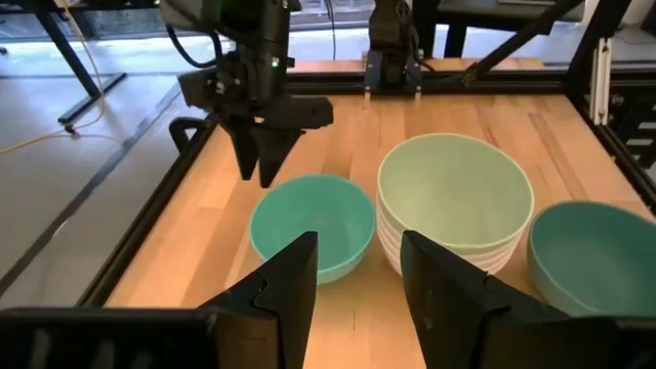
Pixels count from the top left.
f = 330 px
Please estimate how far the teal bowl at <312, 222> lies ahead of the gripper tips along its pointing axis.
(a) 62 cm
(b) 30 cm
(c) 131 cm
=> (b) 30 cm
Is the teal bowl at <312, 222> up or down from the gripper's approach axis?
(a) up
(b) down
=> (b) down
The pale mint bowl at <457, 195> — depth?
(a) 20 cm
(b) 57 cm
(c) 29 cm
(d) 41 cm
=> (d) 41 cm
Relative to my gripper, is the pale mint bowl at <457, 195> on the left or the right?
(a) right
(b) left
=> (a) right
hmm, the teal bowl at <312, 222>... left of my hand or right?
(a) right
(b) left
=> (b) left
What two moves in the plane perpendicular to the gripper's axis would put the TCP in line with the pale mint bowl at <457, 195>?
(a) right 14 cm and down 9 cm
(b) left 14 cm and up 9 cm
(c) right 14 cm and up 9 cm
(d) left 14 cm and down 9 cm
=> (a) right 14 cm and down 9 cm
